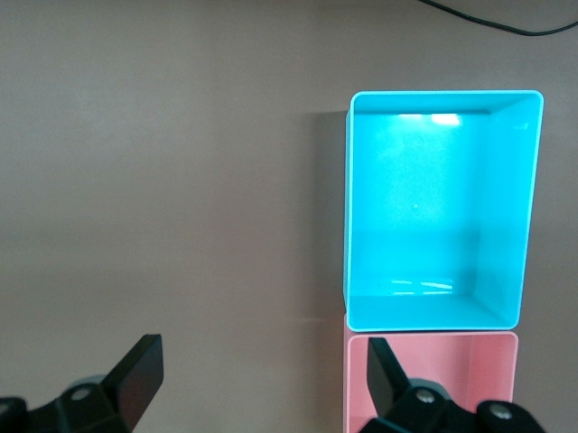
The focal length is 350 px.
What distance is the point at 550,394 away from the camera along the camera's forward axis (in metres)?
0.608

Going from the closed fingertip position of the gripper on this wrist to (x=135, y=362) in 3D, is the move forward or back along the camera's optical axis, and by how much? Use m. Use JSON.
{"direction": "back", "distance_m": 0.039}

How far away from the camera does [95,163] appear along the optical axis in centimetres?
54.5

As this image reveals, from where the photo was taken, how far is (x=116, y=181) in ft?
1.804

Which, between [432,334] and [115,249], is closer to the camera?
[432,334]

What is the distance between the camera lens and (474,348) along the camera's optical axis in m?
0.585

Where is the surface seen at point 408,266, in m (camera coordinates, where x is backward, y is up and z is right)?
(-0.573, -0.080, 0.193)

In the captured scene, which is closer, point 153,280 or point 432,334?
point 432,334

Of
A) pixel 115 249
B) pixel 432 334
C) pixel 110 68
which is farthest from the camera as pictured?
pixel 115 249

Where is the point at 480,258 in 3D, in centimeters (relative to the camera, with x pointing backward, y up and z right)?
(-56.4, -6.6, 30.7)

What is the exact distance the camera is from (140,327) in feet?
1.937

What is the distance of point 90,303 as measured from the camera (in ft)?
1.916

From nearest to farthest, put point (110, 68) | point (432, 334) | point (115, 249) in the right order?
1. point (432, 334)
2. point (110, 68)
3. point (115, 249)

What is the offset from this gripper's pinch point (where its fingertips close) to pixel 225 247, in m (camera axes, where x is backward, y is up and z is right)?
(-0.403, 0.012, -0.096)

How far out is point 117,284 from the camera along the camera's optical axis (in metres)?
0.578

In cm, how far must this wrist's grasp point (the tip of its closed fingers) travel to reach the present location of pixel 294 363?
47.8

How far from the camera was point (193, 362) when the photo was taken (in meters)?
0.601

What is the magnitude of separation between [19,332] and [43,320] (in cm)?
4.9

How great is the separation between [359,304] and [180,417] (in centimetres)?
38.2

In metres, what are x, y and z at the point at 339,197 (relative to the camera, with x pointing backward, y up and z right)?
(-0.553, 0.033, 0.075)

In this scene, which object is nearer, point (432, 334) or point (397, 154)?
point (432, 334)

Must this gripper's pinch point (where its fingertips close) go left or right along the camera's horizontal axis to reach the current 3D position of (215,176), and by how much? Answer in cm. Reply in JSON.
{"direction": "left", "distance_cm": 10.8}

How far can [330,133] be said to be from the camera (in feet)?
1.759

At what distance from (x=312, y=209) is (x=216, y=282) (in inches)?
7.85

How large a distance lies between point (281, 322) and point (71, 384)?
1.266 ft

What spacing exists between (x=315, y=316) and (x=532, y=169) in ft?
1.247

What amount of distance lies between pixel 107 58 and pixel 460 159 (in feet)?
1.838
